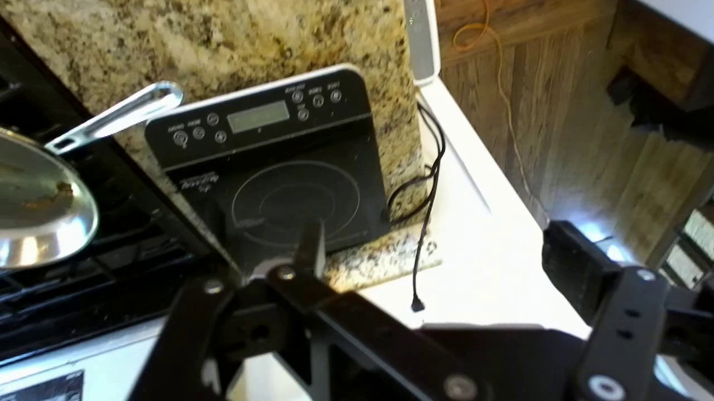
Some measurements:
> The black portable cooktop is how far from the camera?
61.6 cm.
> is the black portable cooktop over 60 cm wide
No.
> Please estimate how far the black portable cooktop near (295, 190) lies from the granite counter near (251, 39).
21.6 cm.
